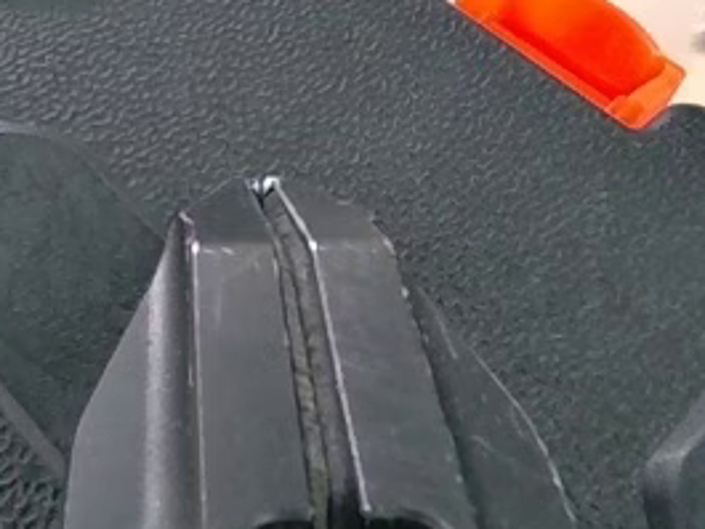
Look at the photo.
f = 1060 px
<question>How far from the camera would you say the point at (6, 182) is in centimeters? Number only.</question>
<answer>11.8</answer>
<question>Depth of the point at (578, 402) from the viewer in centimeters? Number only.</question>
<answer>11.5</answer>
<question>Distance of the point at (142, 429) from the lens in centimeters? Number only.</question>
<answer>6.5</answer>
